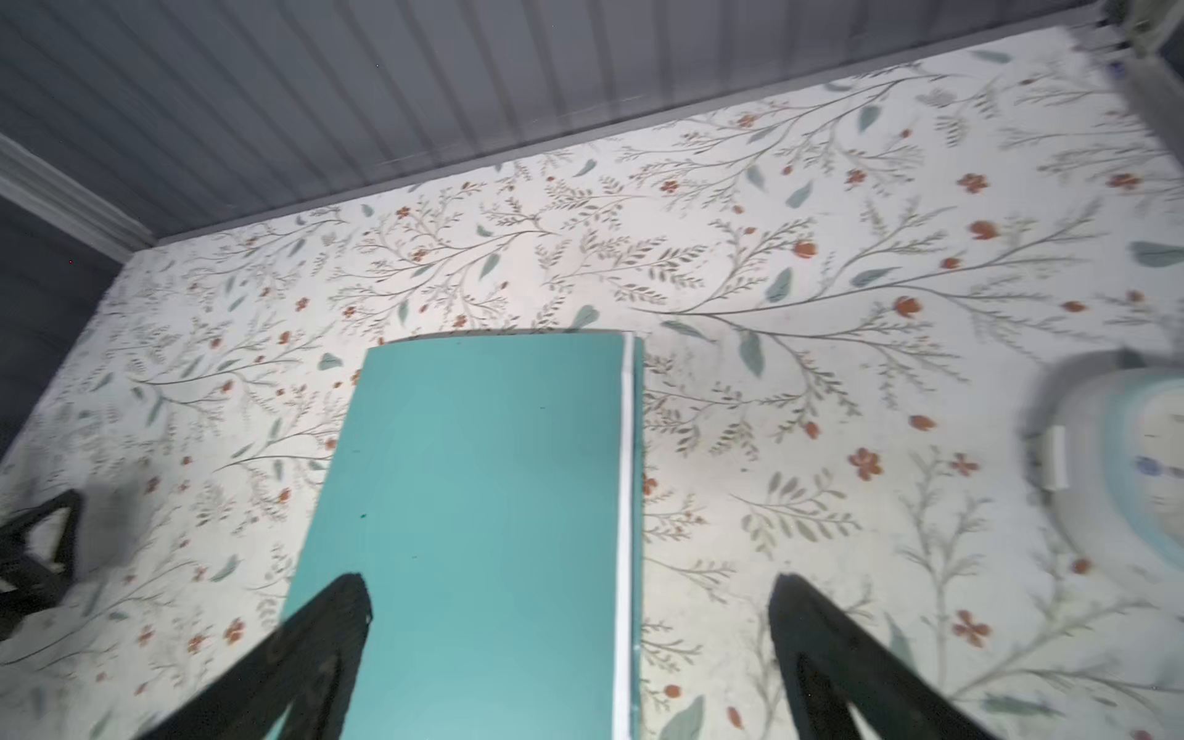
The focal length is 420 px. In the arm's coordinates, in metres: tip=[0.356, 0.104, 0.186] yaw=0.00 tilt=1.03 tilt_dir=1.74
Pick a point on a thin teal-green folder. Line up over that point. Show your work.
Thin teal-green folder: at (483, 481)
Spot straight below the gripper: (650, 612)
Error right in the picture: about -0.111 m
Error up in the picture: about 0.079 m
Picture right, in the arm's axes = (cos(yaw), sin(yaw)) = (cos(0.00), sin(0.00)) = (1.000, 0.000)
Picture up, in the arm's axes = (-sin(yaw), cos(yaw)) = (0.000, 1.000)
Move = error right * picture right + error up * picture up = -0.111 * (1.000, 0.000) + 0.079 * (0.000, 1.000) = (-0.111, 0.079) m
Goal = tip + move = (0.356, 0.104) + (-0.111, 0.079) = (0.245, 0.183) m
Length of the move = sqrt((-0.111)^2 + 0.079^2) = 0.136 m
Lined up already (within 0.02 m)? 0.136 >= 0.02, so no
